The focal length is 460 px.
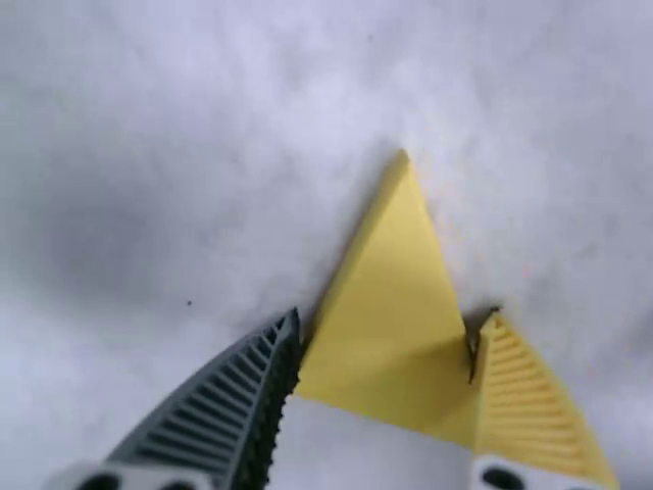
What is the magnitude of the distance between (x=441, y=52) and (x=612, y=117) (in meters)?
0.038

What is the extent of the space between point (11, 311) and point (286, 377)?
3.03 inches

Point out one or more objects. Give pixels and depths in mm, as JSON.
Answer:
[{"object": "yellow triangle", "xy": [393, 277], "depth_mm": 105}]

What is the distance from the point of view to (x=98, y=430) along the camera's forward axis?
0.143 m

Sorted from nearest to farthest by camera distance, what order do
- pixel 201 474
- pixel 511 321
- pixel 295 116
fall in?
pixel 201 474 < pixel 295 116 < pixel 511 321

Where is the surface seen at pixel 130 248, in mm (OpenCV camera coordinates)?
(-48, 1, 112)

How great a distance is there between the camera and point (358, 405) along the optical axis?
121 mm

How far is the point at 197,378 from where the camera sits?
3.84 inches

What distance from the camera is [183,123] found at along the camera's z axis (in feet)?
0.321

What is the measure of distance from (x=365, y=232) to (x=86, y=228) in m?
0.066

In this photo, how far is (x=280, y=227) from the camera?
10.8 centimetres

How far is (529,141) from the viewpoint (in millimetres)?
96

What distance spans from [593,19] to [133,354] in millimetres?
133

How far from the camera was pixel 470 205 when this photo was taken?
10.4 cm

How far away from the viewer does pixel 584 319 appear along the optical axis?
117 millimetres

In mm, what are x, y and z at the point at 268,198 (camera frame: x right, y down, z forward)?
(-13, -11, 105)

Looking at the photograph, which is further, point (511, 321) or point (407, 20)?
point (511, 321)
